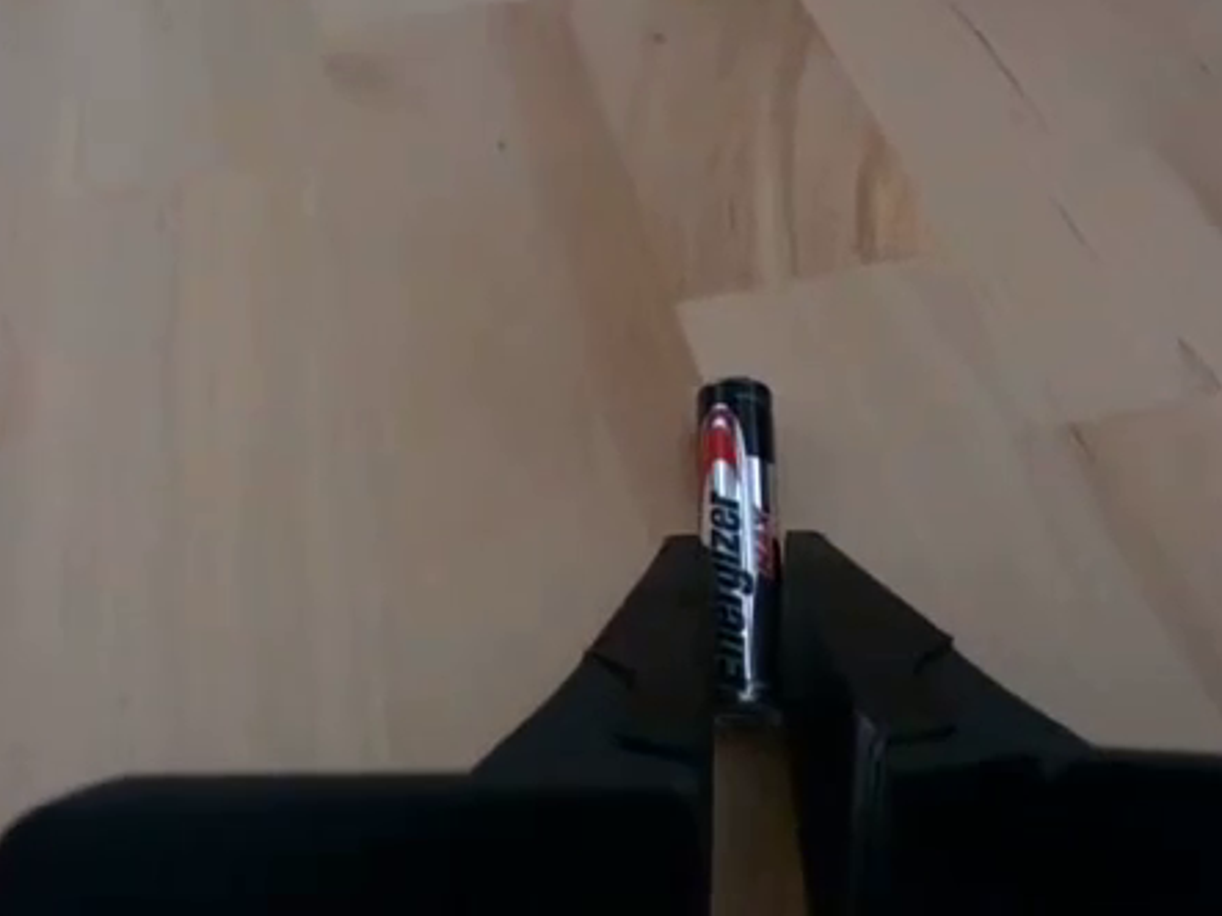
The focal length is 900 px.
> Report the longest visible dimension of the battery at pixel x=740, y=511.
4.2 cm
